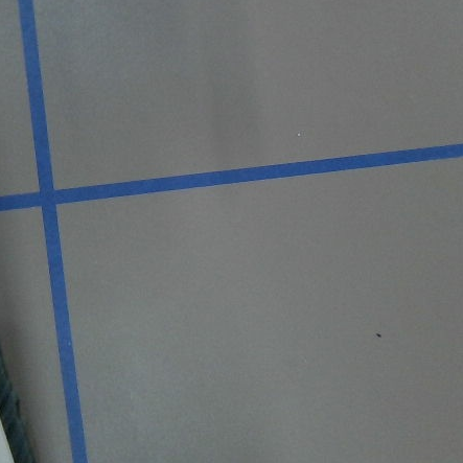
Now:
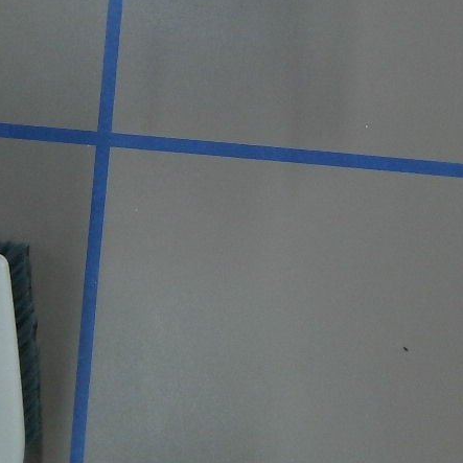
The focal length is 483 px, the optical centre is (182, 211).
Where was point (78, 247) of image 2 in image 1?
[45, 312]
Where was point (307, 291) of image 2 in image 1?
[277, 301]
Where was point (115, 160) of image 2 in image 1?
[64, 216]
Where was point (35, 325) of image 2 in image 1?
[16, 402]
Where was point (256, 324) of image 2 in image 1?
[236, 345]
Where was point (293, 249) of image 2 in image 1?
[254, 264]
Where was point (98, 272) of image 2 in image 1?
[70, 332]
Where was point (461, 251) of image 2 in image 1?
[406, 231]
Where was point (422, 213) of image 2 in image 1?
[364, 204]
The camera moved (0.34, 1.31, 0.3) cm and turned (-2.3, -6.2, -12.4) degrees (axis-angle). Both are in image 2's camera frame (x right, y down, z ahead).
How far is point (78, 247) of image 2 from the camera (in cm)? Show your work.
Same point in image 1: (45, 312)
Lens distortion: small
Without the rotation = (45, 312) rotated by (2.3, 6.2, 12.4) degrees = (85, 265)
Shift in y = 265 - 247 = 18 px
Pixels from centre = 265 - 211 = 54 px
Depth = (focal length · move down - pixels from centre · move ahead) / shift = (483 · 1.31 - 54 · 0.3) / 18 = (632.73 - 16.2) / 18 = 616.53 / 18 = 34.3 cm
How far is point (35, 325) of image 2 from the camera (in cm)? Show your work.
Same point in image 1: (16, 402)
Lens distortion: small
Without the rotation = (16, 402) rotated by (2.3, 6.2, 12.4) degrees = (41, 342)
Shift in y = 342 - 325 = 17 px
Pixels from centre = 342 - 211 = 131 px
Depth = (focal length · move down - pixels from centre · move ahead) / shift = (483 · 1.31 - 131 · 0.3) / 17 = (632.73 - 39.3) / 17 = 593.43 / 17 = 34.9 cm
